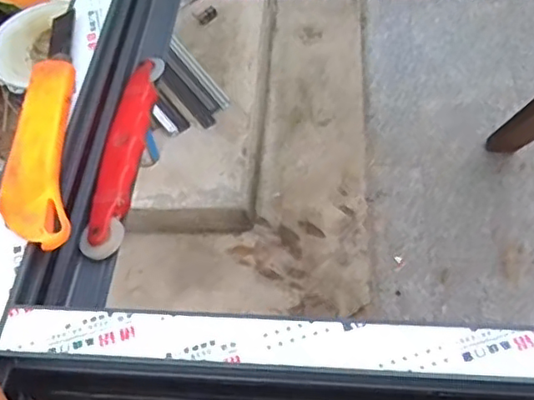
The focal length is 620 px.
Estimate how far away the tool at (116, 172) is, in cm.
49.1
